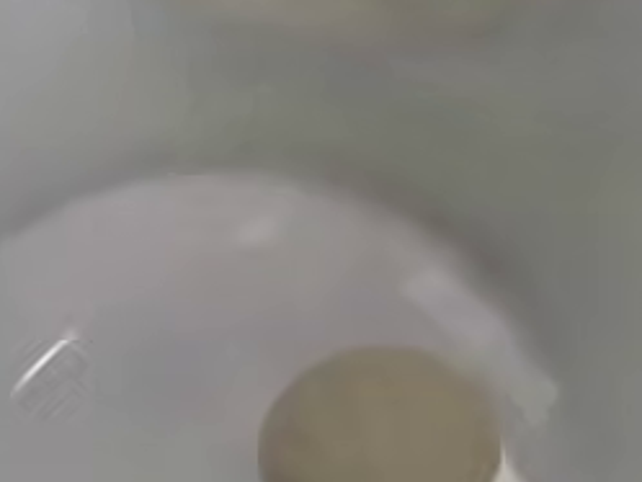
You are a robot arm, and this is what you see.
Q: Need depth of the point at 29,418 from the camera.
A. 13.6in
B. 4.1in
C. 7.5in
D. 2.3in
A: A
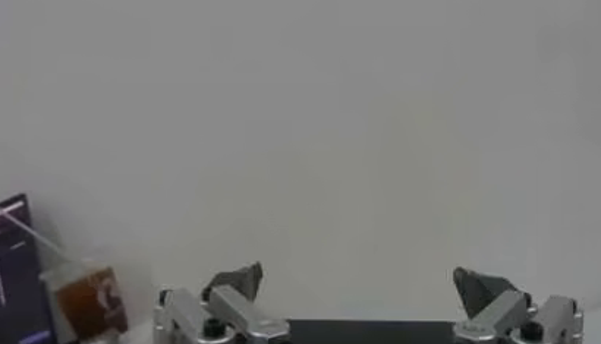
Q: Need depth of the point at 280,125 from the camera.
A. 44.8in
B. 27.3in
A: B
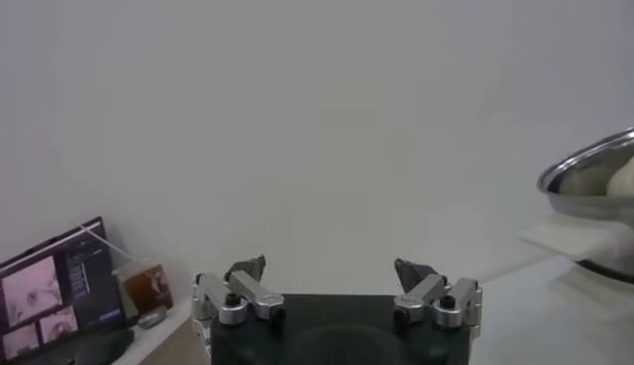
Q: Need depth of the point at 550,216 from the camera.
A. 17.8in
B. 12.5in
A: B
